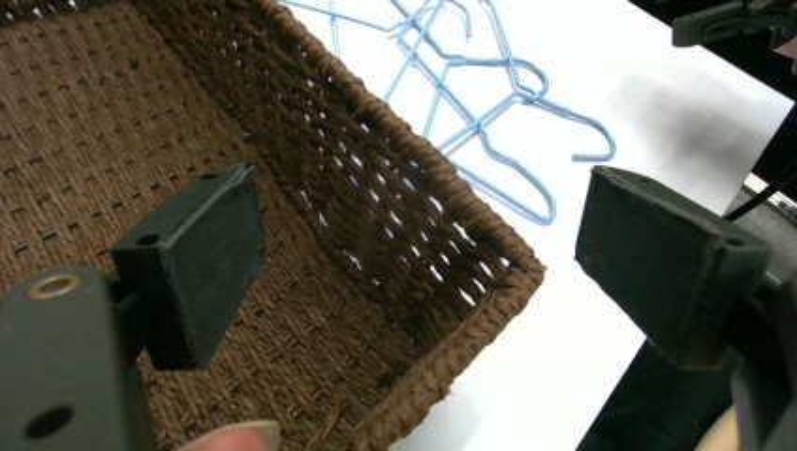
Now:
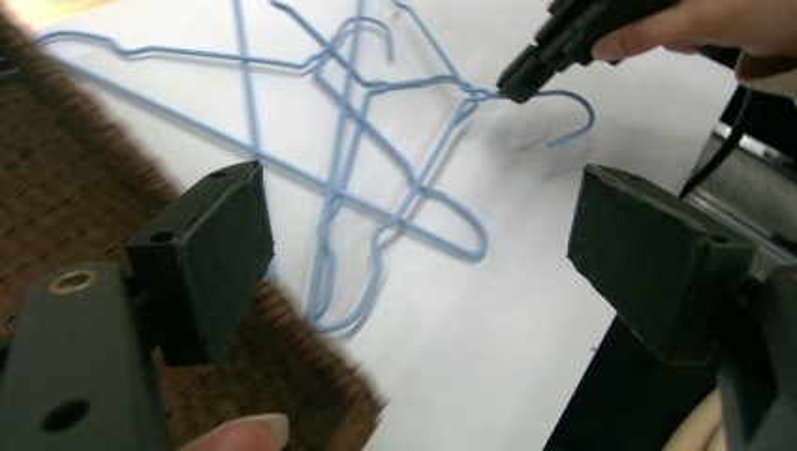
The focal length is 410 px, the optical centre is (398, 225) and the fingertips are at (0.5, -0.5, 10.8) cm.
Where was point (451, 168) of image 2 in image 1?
[517, 142]
